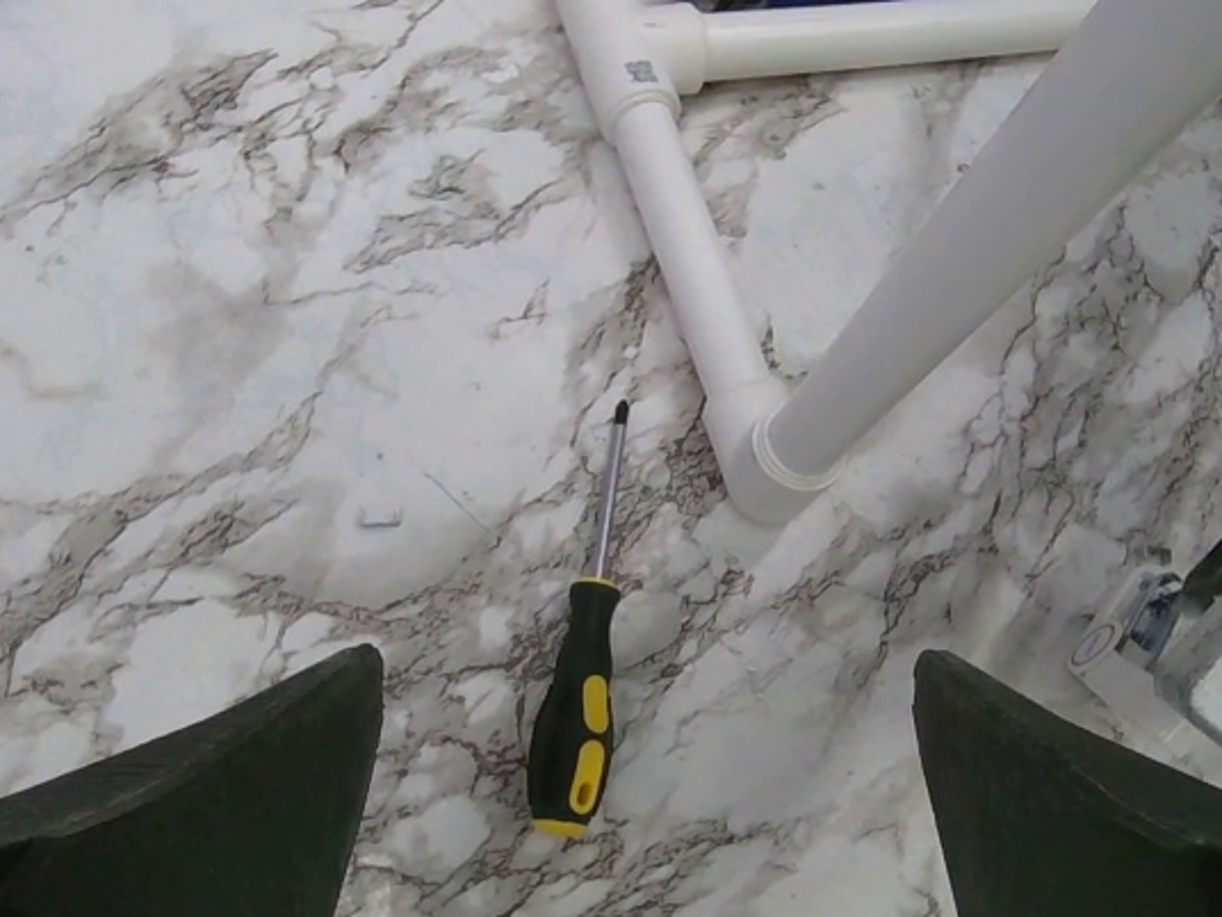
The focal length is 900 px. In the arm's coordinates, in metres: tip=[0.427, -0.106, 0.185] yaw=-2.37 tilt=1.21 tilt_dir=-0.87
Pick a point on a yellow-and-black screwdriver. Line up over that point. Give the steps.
Yellow-and-black screwdriver: at (571, 753)
Going straight down, the gripper lands at: (579, 761)
Error right in the image ≈ -0.003 m
Error up in the image ≈ 0.003 m
Image right, in the arm's axes = (cos(yaw), sin(yaw)) = (cos(-2.37), sin(-2.37)) = (-0.717, -0.697)
Image up, in the arm's axes = (-sin(yaw), cos(yaw)) = (0.697, -0.717)
Move = error right · image right + error up · image up = -0.003 · (-0.717, -0.697) + 0.003 · (0.697, -0.717) = (0.004, 0.000) m
Goal = tip + move = (0.427, -0.106) + (0.004, 0.000) = (0.431, -0.106) m
Distance to move = √(0.004² + 0.000²) = 0.004 m
Lined up to begin with (within 0.02 m)? 0.004 < 0.02, so yes
